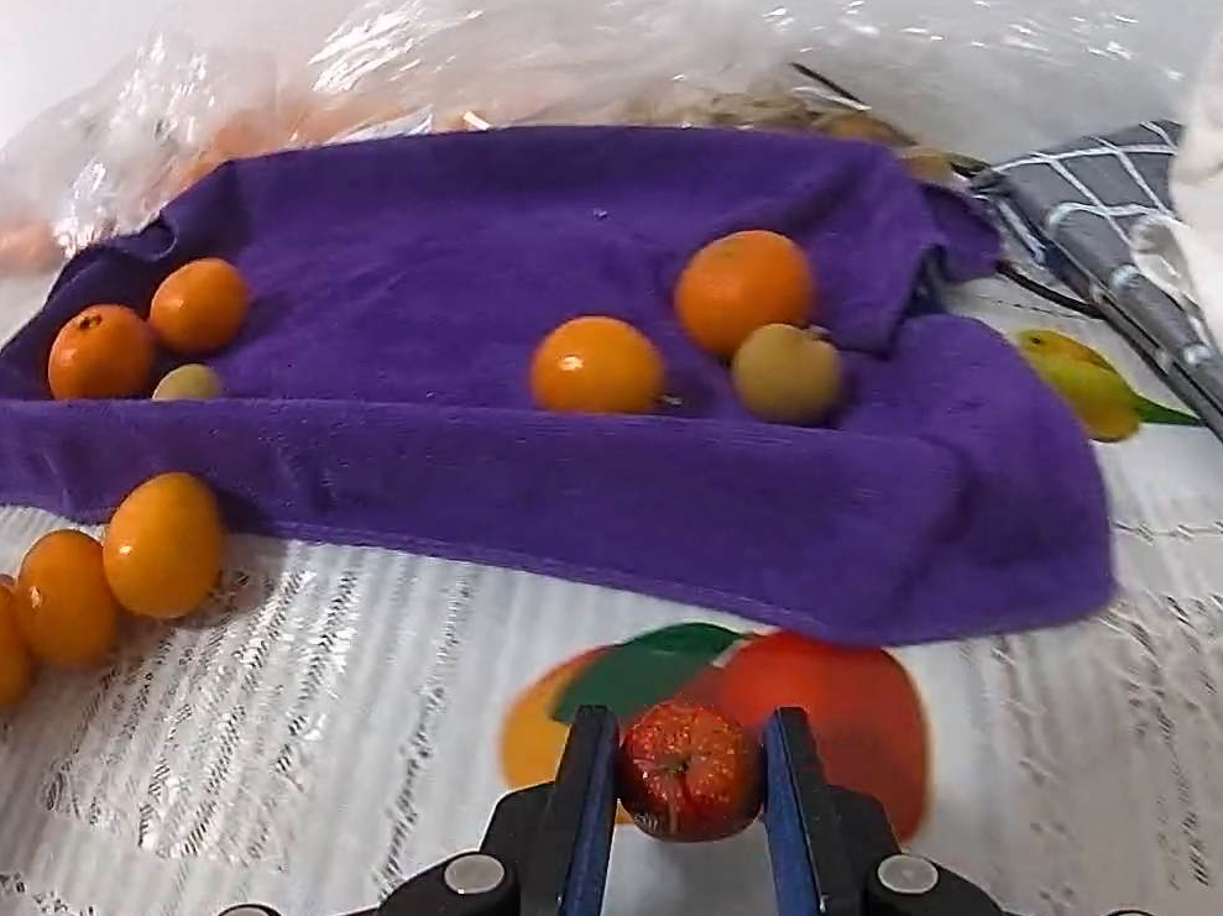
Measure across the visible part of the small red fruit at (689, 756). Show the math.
Real size ≈ 2.2 cm
Endpoints: (689, 702), (689, 842)
Size in pixels = 842 - 702 = 140 px
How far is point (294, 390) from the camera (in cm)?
21.6
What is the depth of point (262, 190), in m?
0.305
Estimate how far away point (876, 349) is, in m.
0.216
